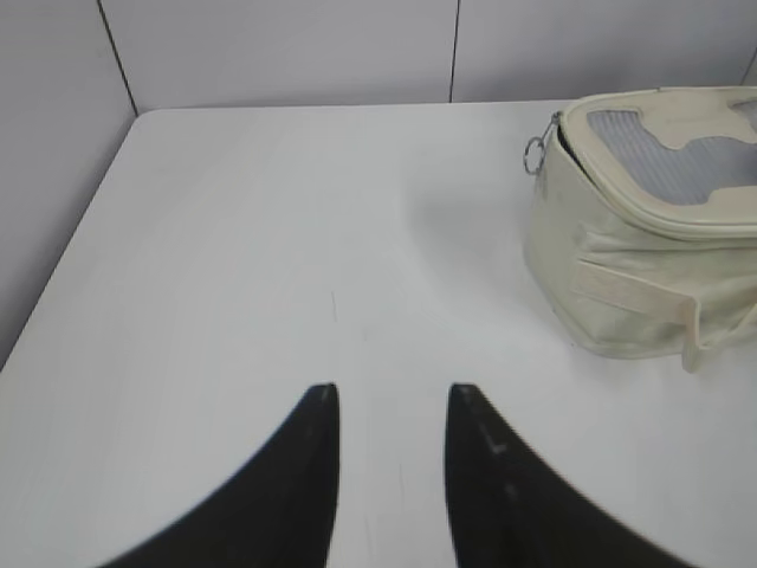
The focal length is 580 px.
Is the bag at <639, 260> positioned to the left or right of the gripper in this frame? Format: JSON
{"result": "right"}
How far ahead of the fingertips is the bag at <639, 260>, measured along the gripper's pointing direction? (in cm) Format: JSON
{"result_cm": 26.9}
